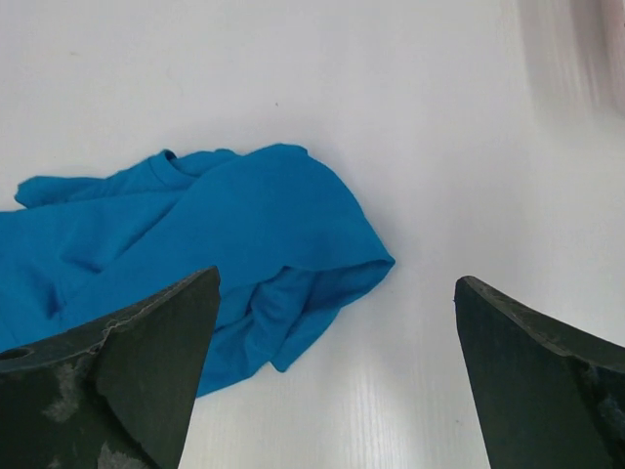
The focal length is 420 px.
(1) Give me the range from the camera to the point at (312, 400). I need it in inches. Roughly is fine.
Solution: 12 inches
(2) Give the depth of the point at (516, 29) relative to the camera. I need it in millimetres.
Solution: 344 millimetres
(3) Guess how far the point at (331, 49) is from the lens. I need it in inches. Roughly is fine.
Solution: 15 inches
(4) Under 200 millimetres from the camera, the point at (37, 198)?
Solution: no
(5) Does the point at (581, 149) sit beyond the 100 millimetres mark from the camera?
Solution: yes
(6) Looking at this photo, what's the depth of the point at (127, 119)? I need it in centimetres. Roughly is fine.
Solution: 42 centimetres
